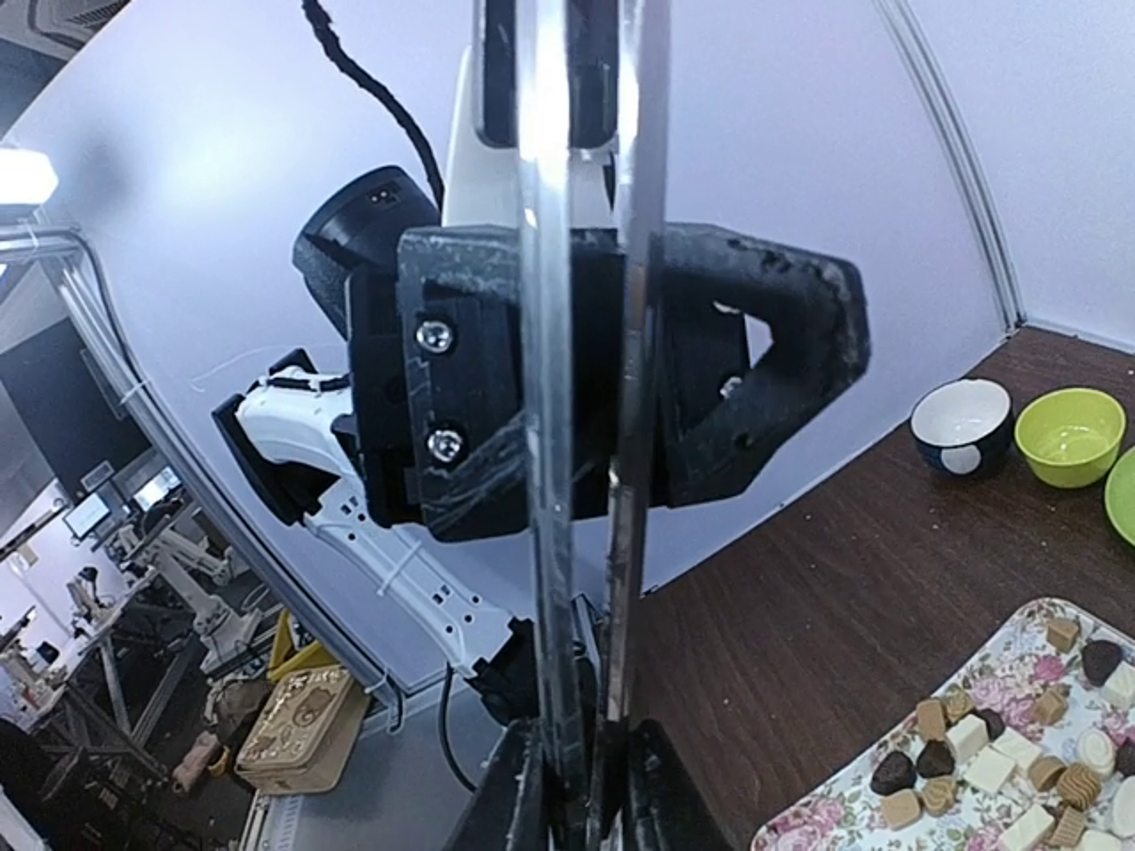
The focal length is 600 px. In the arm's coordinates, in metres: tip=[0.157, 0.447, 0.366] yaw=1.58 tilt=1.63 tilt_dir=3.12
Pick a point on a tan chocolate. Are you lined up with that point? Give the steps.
Tan chocolate: pixel (900, 807)
Going straight down, the gripper lands: below the picture
Error right in the picture: about 0.050 m
Error up in the picture: about 0.128 m
Picture right, in the arm's axes = (cos(yaw), sin(yaw)) = (cos(1.58), sin(1.58)) = (-0.009, 1.000)
Picture up, in the arm's axes = (-sin(yaw), cos(yaw)) = (-1.000, -0.009)
Move = error right * picture right + error up * picture up = 0.050 * (-0.009, 1.000) + 0.128 * (-1.000, -0.009) = (-0.128, 0.049) m
Goal = tip + move = (0.157, 0.447) + (-0.128, 0.049) = (0.029, 0.496) m
Length of the move = sqrt((-0.128)^2 + 0.049^2) = 0.137 m
Lined up (within 0.02 m)? 0.137 >= 0.02, so no
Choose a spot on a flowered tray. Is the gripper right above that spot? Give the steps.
Flowered tray: pixel (1006, 674)
Going straight down, the gripper lands: below the picture
Error right in the picture: about 0.165 m
Error up in the picture: about 0.187 m
Picture right, in the arm's axes = (cos(yaw), sin(yaw)) = (cos(1.58), sin(1.58)) = (-0.009, 1.000)
Picture up, in the arm's axes = (-sin(yaw), cos(yaw)) = (-1.000, -0.009)
Move = error right * picture right + error up * picture up = 0.165 * (-0.009, 1.000) + 0.187 * (-1.000, -0.009) = (-0.188, 0.163) m
Goal = tip + move = (0.157, 0.447) + (-0.188, 0.163) = (-0.031, 0.610) m
Length of the move = sqrt((-0.188)^2 + 0.163^2) = 0.249 m
Lined up (within 0.02 m)? 0.249 >= 0.02, so no
